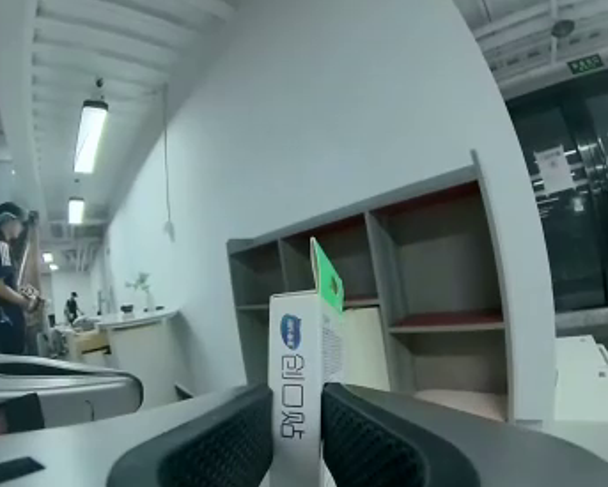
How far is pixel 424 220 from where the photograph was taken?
62.3cm

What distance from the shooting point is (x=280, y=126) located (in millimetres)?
959

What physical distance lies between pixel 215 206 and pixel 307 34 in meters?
0.862

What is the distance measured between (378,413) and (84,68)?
2608 millimetres

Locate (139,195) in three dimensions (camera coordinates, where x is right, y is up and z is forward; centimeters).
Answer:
(-154.2, 45.6, 227.8)

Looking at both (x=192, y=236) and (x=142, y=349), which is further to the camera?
(x=192, y=236)

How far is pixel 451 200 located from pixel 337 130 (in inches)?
16.22

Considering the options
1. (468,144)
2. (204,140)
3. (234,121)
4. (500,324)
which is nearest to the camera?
(500,324)

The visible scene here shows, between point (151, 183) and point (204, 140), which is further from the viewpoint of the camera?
point (151, 183)

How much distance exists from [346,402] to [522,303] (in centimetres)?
59.8

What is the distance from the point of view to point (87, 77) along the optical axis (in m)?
1.585

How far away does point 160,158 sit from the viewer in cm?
187.3

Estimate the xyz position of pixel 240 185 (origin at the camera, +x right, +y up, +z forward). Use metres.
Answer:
(-0.279, 0.257, 1.146)

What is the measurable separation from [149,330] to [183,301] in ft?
1.151

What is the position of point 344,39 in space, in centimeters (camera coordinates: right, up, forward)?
(13.1, 67.0, 75.8)

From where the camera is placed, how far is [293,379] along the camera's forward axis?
0.099 m

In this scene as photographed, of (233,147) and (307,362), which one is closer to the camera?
(307,362)

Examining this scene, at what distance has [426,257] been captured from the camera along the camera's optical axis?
0.622 meters

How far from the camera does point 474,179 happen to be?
0.444 metres

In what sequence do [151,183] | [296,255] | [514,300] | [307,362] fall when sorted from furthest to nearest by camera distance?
[151,183] > [296,255] > [514,300] > [307,362]

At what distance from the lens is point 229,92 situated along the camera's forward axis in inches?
47.58

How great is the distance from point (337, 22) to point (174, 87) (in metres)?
1.510

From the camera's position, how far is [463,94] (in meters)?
0.546
